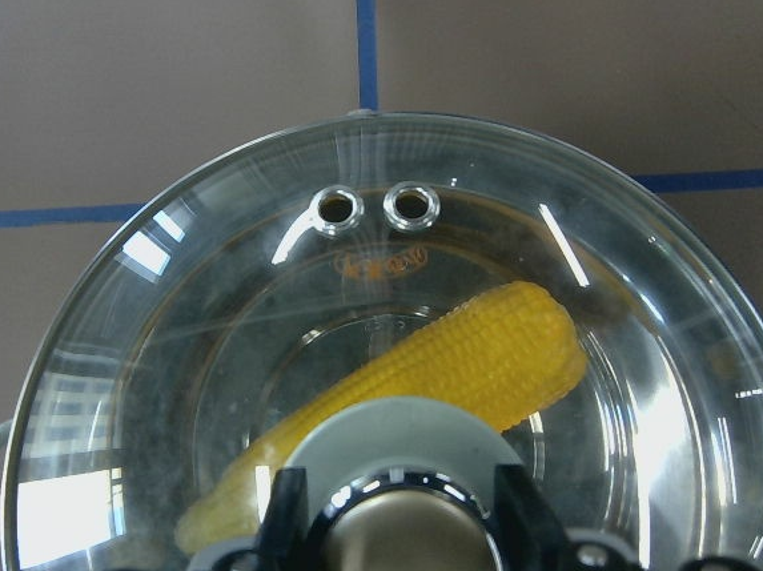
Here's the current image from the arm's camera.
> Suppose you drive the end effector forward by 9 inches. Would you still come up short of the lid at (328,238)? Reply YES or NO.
NO
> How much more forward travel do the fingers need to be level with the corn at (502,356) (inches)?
2.9 inches
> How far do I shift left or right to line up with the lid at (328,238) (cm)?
2.3 centimetres left
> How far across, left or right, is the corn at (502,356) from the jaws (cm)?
4.4 centimetres right
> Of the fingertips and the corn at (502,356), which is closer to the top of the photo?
the corn at (502,356)
